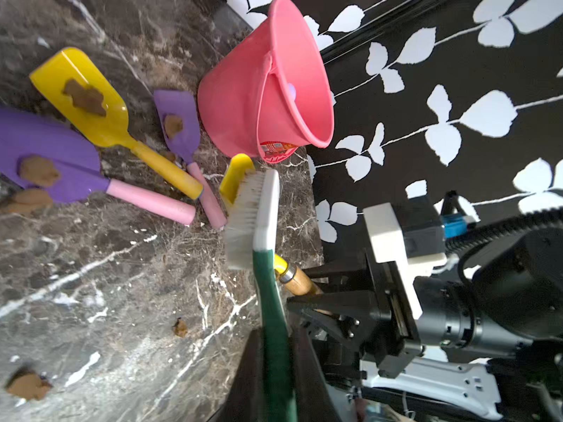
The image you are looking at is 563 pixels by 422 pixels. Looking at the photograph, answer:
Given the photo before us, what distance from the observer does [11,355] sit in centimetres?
18.8

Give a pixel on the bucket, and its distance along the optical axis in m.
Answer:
[269,91], 0.302 m

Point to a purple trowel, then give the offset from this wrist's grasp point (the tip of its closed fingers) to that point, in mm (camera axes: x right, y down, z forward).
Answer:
[32, 146], offset (-228, -104, 112)

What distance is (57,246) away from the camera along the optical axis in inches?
8.69

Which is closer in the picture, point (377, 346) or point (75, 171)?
point (377, 346)

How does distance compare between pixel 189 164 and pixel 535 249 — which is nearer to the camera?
pixel 535 249

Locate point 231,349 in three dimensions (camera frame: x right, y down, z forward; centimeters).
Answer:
(-8.2, 21.0, 38.7)

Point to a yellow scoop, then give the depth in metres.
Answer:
(107, 125), 0.265 metres

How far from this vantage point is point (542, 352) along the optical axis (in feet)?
0.68

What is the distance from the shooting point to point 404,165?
71.0 centimetres

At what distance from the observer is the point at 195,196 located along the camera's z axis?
0.33 meters

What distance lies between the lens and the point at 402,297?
204 millimetres

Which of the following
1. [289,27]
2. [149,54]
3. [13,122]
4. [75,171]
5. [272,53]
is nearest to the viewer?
[13,122]

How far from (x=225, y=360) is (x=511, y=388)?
43.0cm

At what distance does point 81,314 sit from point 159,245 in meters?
0.10

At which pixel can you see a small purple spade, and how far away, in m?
(187, 136), 0.357 m

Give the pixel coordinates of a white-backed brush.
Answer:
(266,212)

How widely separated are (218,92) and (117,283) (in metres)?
0.28

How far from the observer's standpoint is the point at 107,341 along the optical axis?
0.25 meters

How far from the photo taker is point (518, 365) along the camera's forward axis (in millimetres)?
225

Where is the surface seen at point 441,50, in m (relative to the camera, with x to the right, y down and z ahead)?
(0.432, -0.407, 0.648)

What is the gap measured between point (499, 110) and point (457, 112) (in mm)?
83
